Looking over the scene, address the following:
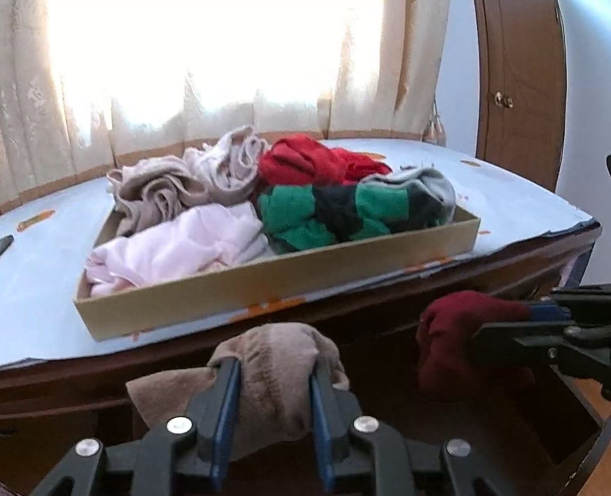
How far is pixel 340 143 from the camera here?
683mm

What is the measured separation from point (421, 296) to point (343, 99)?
2.061 ft

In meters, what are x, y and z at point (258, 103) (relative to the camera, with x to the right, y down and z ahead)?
(-0.097, -0.329, 0.636)

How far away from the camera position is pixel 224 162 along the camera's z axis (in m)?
0.252

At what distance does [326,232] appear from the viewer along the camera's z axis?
0.219 meters

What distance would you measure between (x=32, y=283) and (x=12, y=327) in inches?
2.63

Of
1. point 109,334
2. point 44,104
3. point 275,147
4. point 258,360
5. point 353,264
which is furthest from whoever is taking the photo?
point 44,104

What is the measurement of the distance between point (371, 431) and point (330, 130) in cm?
74.9

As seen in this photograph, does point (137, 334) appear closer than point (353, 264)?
Yes

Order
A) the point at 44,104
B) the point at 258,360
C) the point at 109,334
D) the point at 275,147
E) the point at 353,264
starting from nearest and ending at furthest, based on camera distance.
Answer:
1. the point at 258,360
2. the point at 109,334
3. the point at 353,264
4. the point at 275,147
5. the point at 44,104

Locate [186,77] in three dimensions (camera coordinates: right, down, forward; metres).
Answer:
(-0.233, -0.364, 0.540)

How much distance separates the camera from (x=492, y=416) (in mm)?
257

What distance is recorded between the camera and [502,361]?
12.1 centimetres

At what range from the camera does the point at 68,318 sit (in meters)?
0.164

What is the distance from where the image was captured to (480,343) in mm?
131

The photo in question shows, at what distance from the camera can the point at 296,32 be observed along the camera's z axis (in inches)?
22.86

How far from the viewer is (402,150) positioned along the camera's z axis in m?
0.648

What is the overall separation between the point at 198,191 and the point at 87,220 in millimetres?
209

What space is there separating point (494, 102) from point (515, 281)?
1020mm

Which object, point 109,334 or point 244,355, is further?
point 109,334

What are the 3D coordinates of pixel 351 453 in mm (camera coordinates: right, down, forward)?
(13, 51, 65)

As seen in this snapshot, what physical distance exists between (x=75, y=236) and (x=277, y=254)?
253 millimetres

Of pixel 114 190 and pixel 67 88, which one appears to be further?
pixel 67 88
